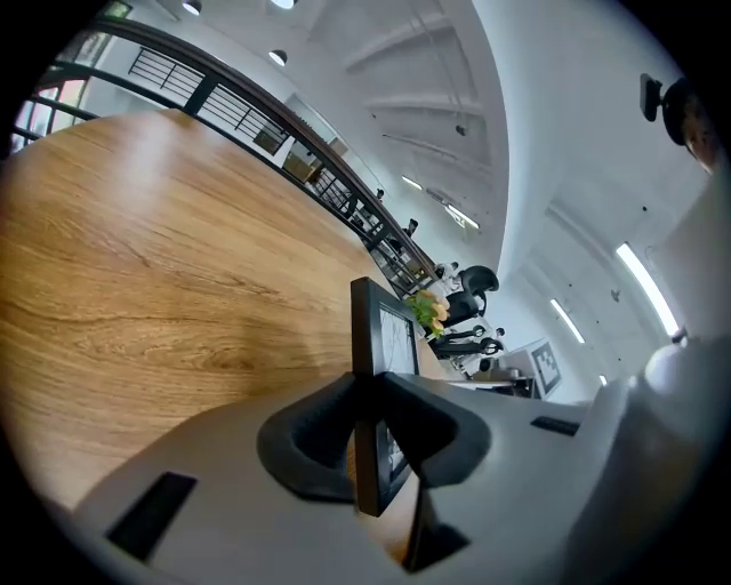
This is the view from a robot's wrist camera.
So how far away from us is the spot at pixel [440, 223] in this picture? Approximately 5112 mm.
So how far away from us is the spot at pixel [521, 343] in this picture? Approximately 3656 mm.
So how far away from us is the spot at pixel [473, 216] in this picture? Approximately 4437 mm.
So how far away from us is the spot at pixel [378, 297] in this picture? Approximately 121 mm.
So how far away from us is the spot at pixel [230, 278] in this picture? Approximately 156 mm.
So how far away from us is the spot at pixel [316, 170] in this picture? Approximately 4511 mm.
